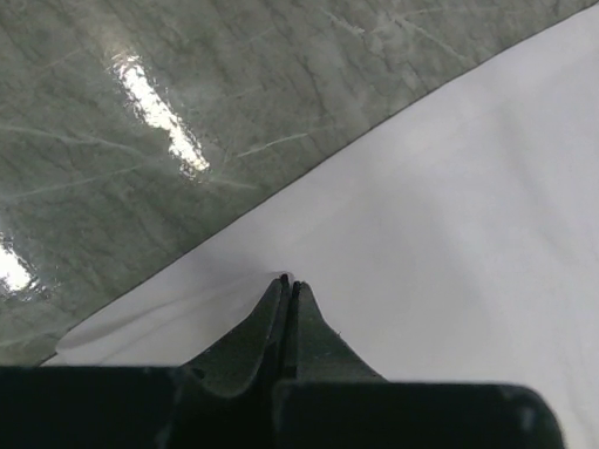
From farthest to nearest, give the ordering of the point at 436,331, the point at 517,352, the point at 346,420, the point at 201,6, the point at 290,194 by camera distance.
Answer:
1. the point at 517,352
2. the point at 436,331
3. the point at 290,194
4. the point at 201,6
5. the point at 346,420

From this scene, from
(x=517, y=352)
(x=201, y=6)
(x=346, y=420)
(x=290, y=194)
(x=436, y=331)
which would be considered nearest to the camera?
(x=346, y=420)

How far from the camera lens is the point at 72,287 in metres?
0.172

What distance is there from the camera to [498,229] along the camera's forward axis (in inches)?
9.31

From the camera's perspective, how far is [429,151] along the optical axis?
216 mm

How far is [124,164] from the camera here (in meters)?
0.173

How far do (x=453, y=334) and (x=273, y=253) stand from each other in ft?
0.359

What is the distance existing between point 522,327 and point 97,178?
0.228 m

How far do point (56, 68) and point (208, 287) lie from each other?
0.097 metres

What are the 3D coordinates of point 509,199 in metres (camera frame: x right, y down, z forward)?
(0.110, -0.013, 0.236)

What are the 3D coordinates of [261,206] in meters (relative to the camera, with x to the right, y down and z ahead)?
(-0.015, -0.007, 0.192)

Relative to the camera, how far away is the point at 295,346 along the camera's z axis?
0.090 metres

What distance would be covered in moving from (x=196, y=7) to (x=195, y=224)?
0.268ft

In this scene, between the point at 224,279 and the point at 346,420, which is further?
the point at 224,279

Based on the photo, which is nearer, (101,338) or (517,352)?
(101,338)

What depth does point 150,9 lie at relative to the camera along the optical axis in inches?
6.62

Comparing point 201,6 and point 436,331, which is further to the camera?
point 436,331

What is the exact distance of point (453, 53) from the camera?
0.213m

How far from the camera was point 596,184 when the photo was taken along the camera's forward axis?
0.256 meters

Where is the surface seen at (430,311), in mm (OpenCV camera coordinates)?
(67, 44, 229)

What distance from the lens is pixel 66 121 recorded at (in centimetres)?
16.4

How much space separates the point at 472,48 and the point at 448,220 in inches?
3.25

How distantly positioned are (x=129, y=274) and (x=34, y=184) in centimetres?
4.6
